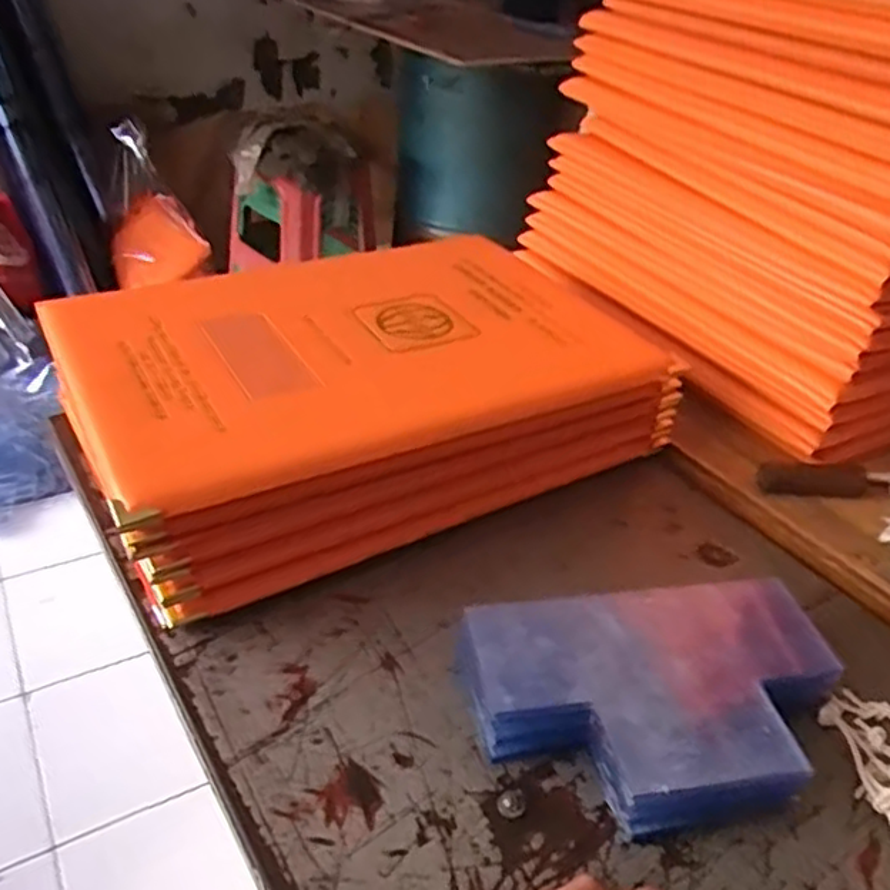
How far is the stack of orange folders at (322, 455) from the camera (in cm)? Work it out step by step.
Endpoints: (124, 556), (669, 358)
Physical size: about 38.9 cm
Size in pixels = sqrt((669 - 124)^2 + (556 - 358)^2) = 580 px
Focal length: about 810 px
Depth = focal length * physical size / size in pixels = 810 * 38.9 / 580 = 54.3 cm
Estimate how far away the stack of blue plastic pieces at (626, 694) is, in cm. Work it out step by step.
Endpoints: (471, 706), (842, 671)
Physical size: about 17.4 cm
Size in pixels = sqrt((842 - 471)^2 + (706 - 671)^2) = 373 px
Depth = focal length * physical size / size in pixels = 810 * 17.4 / 373 = 37.8 cm
